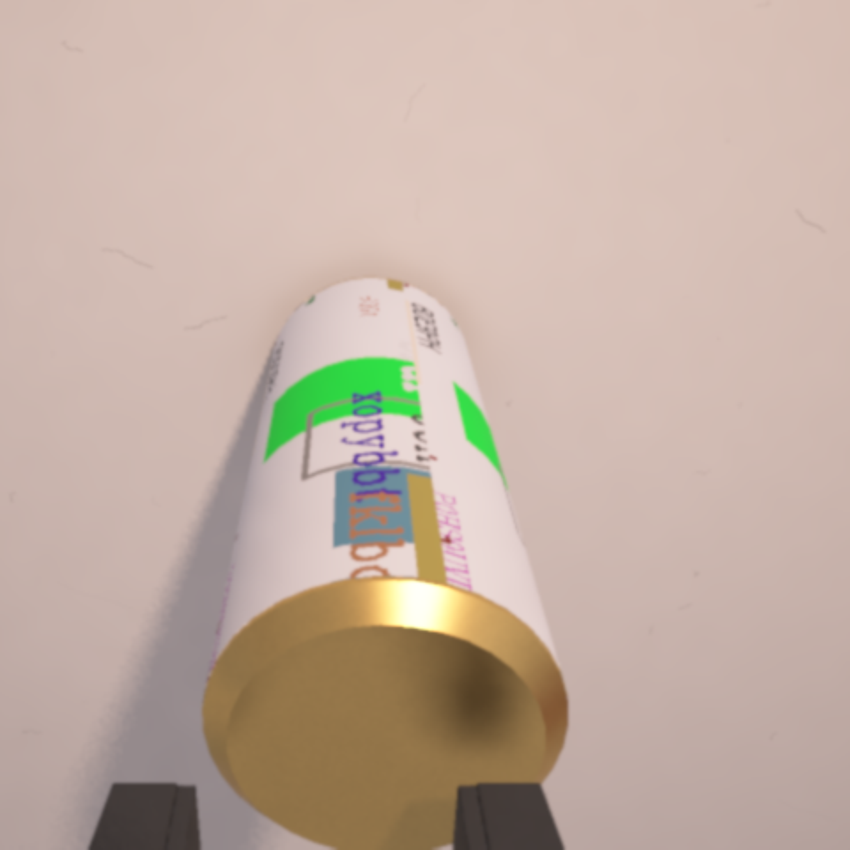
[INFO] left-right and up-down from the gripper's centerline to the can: 7 millimeters to the right / 28 millimeters up
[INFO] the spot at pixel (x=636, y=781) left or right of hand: Right
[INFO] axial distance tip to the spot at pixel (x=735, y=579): 144 millimeters
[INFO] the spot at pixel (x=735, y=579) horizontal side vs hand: Right
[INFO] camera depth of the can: 117 millimeters
